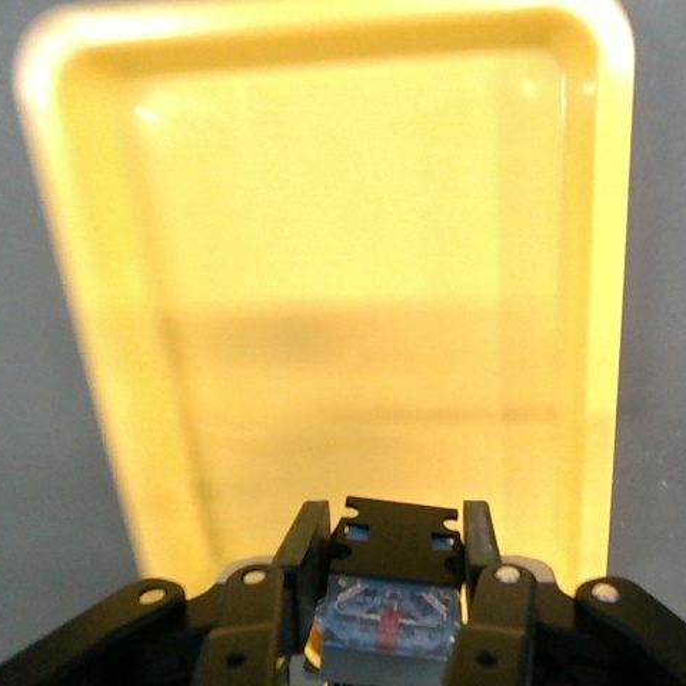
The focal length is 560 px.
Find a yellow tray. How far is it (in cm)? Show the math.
Location: (337, 217)
Opposite edges: (68, 297), (620, 291)
Span in the image = √((620 - 68)² + (297 - 291)²) = 552 px
Real span ≈ 26.6 cm
Distance from the camera = focal length · real span / span in the image = 560 · 26.6 / 552 = 27.0 cm
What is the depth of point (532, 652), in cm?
9.1
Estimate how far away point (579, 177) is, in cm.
25.5
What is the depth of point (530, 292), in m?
0.279
